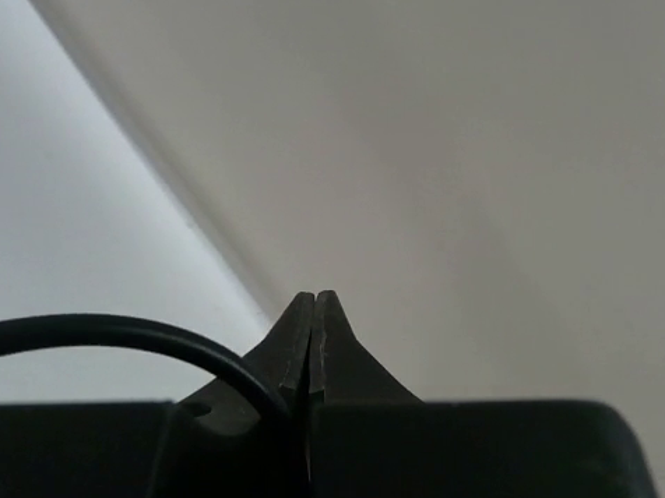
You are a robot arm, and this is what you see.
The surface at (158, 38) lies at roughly 51 cm from the camera.
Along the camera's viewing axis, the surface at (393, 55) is 42 cm out.
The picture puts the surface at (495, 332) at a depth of 54 cm.
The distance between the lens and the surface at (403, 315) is 57 cm.
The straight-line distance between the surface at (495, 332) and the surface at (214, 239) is 32 cm.
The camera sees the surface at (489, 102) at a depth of 41 cm.
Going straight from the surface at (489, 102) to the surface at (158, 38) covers 31 cm.
